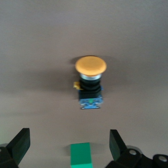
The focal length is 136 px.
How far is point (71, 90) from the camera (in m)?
0.229
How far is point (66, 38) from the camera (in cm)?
17.3
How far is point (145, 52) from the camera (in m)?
0.189
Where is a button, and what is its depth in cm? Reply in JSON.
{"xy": [90, 83], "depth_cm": 18.6}
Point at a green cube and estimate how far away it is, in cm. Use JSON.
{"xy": [80, 158], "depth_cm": 31.4}
